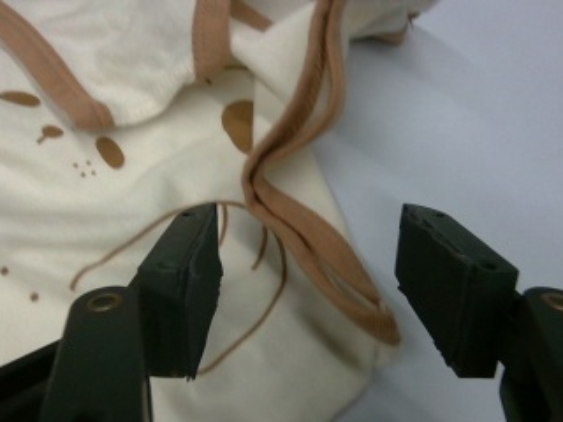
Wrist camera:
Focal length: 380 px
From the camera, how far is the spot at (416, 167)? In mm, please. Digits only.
135
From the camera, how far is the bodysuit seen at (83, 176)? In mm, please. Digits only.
117
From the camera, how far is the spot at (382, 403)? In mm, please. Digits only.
108
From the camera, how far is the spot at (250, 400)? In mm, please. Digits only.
94
